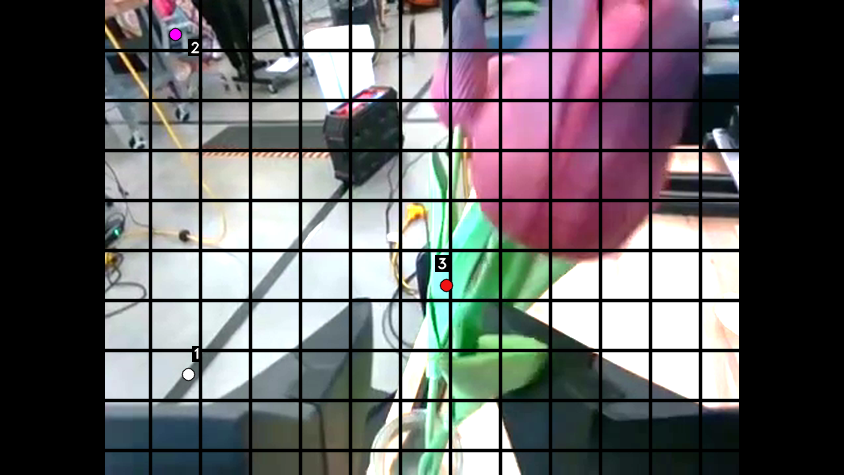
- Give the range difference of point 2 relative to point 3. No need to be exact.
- About 12 feet
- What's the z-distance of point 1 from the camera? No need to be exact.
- About 5 feet
